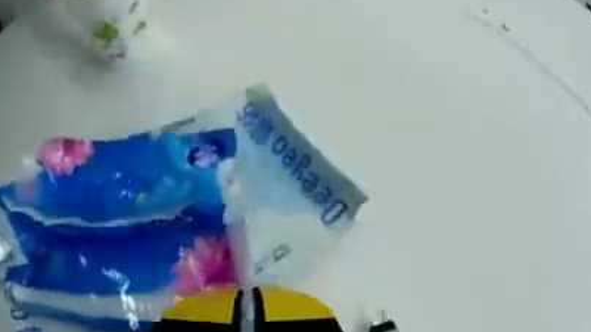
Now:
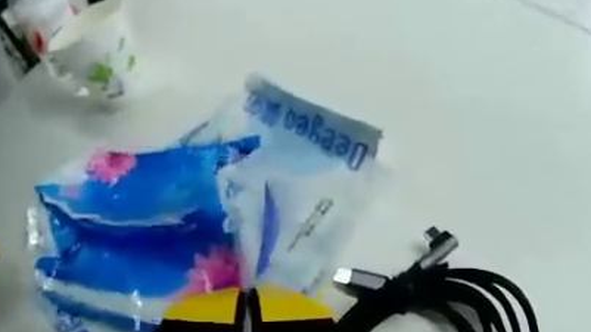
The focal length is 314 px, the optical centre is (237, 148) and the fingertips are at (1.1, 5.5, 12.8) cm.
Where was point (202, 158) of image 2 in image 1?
[175, 159]
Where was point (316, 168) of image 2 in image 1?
[288, 206]
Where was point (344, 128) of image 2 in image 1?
[329, 180]
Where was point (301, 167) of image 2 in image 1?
[274, 198]
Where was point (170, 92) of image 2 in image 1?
[171, 70]
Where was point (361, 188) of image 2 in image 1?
[328, 242]
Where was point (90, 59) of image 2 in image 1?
[96, 17]
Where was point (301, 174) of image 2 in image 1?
[271, 207]
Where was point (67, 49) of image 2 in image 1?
out of view
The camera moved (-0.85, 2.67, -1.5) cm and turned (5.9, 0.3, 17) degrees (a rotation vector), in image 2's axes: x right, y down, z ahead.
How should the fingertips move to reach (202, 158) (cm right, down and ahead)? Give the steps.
Same point in image 1: (175, 159)
Lens distortion: small
With the camera's turn undone = (175, 159) rotated by (-5.9, -0.3, -17) degrees = (183, 209)
Shift in y = 209 - 158 = 51 px
Pixels from centre = 209 - 148 = 61 px
Depth = (focal length * move down - pixels from centre * move ahead) / shift = (314 * 2.67 - 61 * (-1.5)) / 51 = (838.38 - (-91.5)) / 51 = 929.88 / 51 = 18.2 cm
Right of the camera = (x - centre x) * depth / focal length = (202 - 237) * 18.2 / 314 = -2.0 cm
Down from the camera = (y - centre y) * depth / focal length = (158 - 148) * 18.2 / 314 = 0.6 cm
From the fingertips = (right, down, depth) - fingertips = (-2.0, 0.6, 18.2) - (1.1, 5.5, 12.8) = (-3.1, -4.9, 5.4) cm
Between the fingers? no
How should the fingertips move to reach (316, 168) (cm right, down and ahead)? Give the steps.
Same point in image 1: (288, 206)
Lens distortion: small
With the camera's turn undone = (288, 206) rotated by (-5.9, -0.3, -17) degrees = (307, 222)
Shift in y = 222 - 168 = 54 px
Pixels from centre = 222 - 148 = 74 px
Depth = (focal length * move down - pixels from centre * move ahead) / shift = (314 * 2.67 - 74 * (-1.5)) / 54 = (838.38 - (-111)) / 54 = 949.38 / 54 = 17.6 cm
Right of the camera = (x - centre x) * depth / focal length = (316 - 237) * 17.6 / 314 = 4.4 cm
Down from the camera = (y - centre y) * depth / focal length = (168 - 148) * 17.6 / 314 = 1.1 cm
From the fingertips = (right, down, depth) - fingertips = (4.4, 1.1, 17.6) - (1.1, 5.5, 12.8) = (3.3, -4.4, 4.8) cm
Between the fingers? no
